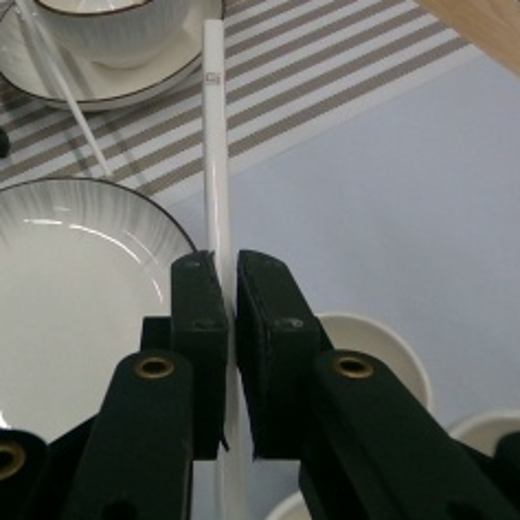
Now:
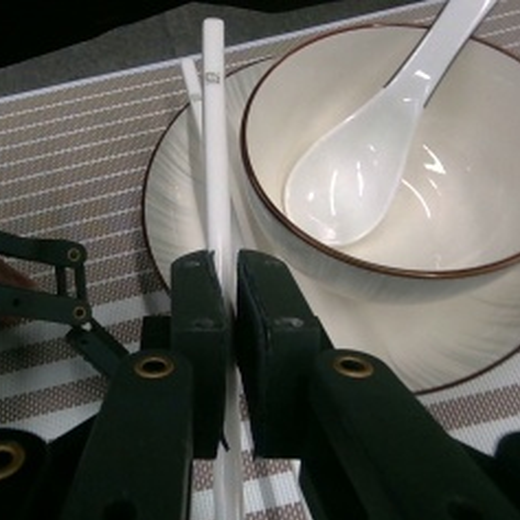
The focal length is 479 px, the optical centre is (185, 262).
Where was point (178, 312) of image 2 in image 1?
on the gripper
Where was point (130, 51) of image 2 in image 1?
hidden
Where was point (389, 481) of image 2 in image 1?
on the gripper
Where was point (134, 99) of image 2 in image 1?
out of view
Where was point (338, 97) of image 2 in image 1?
out of view
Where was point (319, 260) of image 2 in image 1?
[71, 23]
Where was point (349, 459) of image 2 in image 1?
on the gripper
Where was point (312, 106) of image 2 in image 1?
out of view
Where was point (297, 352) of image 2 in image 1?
on the gripper
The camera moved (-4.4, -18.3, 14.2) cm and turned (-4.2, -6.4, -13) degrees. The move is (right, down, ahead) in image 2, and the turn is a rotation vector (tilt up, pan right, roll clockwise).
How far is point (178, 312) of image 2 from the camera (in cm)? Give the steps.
In image 1: it moves with the camera, so can't triangulate
Depth by eye ≈ 8.2 cm
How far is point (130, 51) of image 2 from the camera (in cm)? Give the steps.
In image 1: hidden, so can't triangulate
Depth by eye ≈ 111.5 cm
